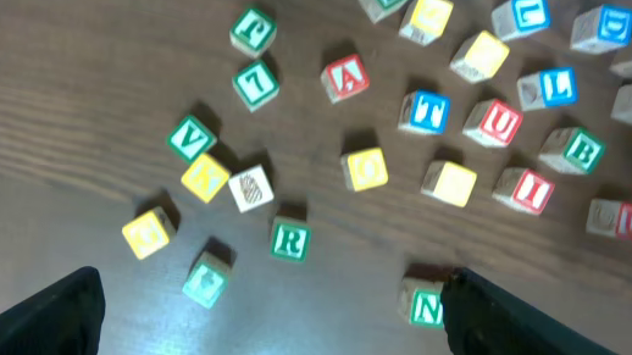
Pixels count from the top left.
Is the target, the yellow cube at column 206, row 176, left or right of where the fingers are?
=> Left
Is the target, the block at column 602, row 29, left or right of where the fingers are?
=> Right
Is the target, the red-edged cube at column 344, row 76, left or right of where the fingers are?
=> Right
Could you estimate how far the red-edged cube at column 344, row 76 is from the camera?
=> About 336 mm
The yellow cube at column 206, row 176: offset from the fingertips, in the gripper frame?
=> Left by 52 mm, down by 92 mm, forward by 216 mm
